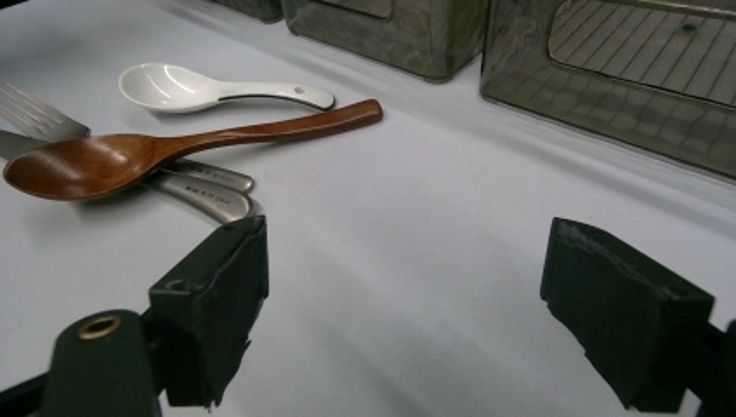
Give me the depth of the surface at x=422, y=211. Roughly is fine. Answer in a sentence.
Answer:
The camera is separated from the surface at x=422, y=211 by 17cm.
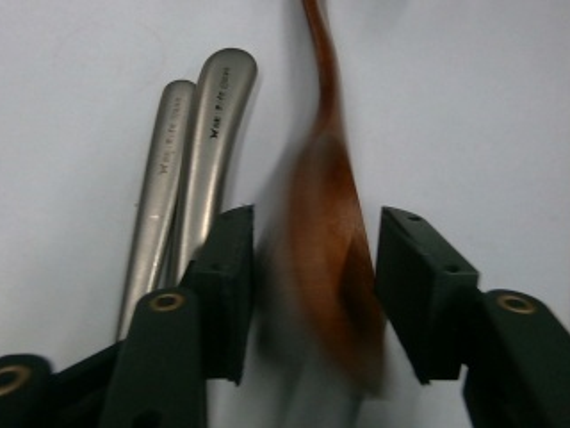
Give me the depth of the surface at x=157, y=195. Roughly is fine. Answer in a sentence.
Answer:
The camera is separated from the surface at x=157, y=195 by 11cm.
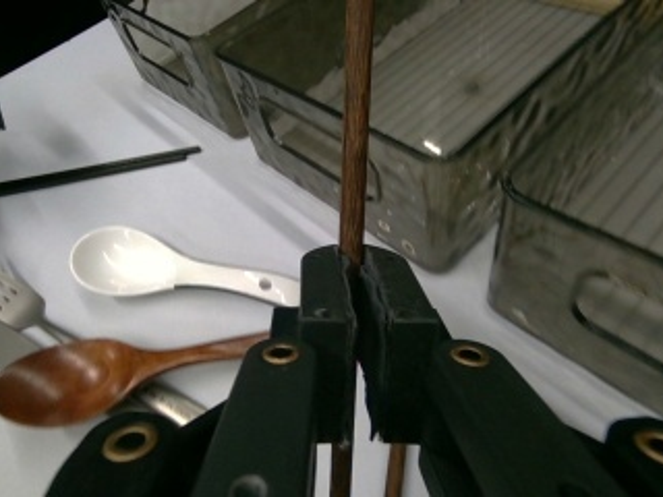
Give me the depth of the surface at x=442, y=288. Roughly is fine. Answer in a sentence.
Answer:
The camera is separated from the surface at x=442, y=288 by 21cm.
